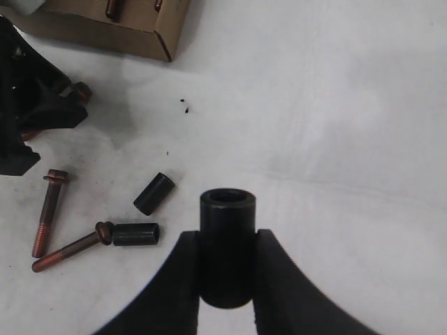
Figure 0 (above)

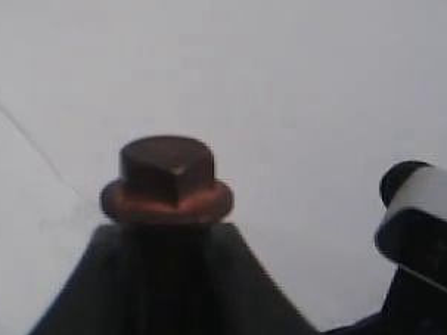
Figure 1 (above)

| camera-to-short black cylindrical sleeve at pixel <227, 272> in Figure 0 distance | 4.1 inches. |
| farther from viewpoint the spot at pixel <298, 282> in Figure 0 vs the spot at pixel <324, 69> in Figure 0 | The spot at pixel <324, 69> in Figure 0. |
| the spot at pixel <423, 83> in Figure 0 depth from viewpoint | 11.7 inches. |
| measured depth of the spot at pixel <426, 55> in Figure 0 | 11.9 inches. |
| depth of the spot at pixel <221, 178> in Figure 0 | 11.6 inches. |
